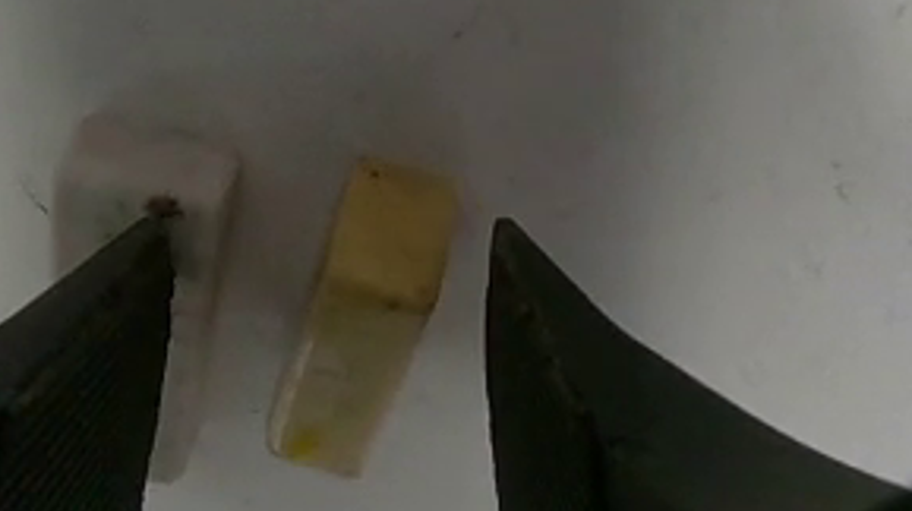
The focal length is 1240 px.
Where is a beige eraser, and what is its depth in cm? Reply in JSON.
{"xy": [370, 313], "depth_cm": 13.7}
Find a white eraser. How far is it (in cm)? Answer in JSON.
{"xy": [140, 178], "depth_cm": 14.7}
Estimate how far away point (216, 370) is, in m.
0.176
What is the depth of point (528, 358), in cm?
10.7
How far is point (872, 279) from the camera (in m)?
0.148
